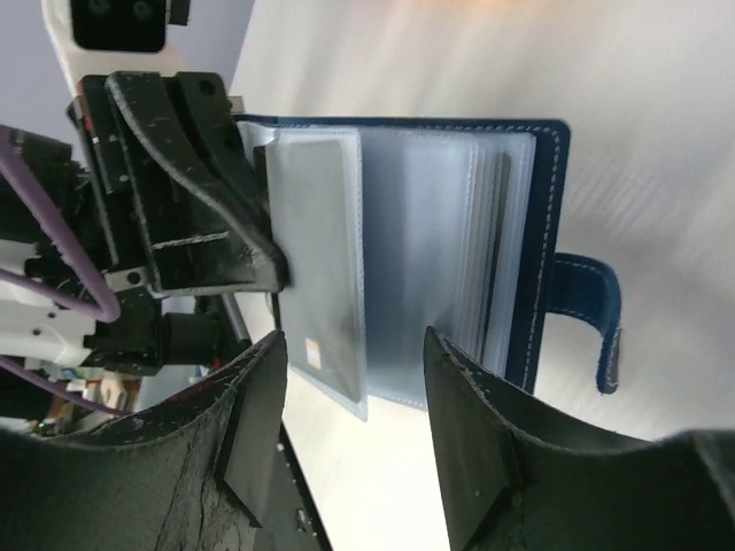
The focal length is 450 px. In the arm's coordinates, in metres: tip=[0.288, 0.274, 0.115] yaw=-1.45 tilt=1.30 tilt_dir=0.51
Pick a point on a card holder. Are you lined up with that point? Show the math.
Card holder: at (542, 219)
Going straight down, the gripper lands at: (356, 340)
Offset right in the picture ≈ 0.057 m
Offset up in the picture ≈ 0.030 m
Picture right, in the arm's axes = (cos(yaw), sin(yaw)) = (cos(-1.45), sin(-1.45)) = (0.121, -0.993)
Picture up, in the arm's axes = (-sin(yaw), cos(yaw)) = (0.993, 0.121)
Move = offset right · picture right + offset up · picture up = 0.057 · (0.121, -0.993) + 0.030 · (0.993, 0.121) = (0.037, -0.053) m
Target = tip + move = (0.288, 0.274) + (0.037, -0.053) = (0.325, 0.221) m
Distance to move = √(0.037² + (-0.053)²) = 0.065 m
Lined up (within 0.02 m)? 0.065 ≥ 0.02, so no
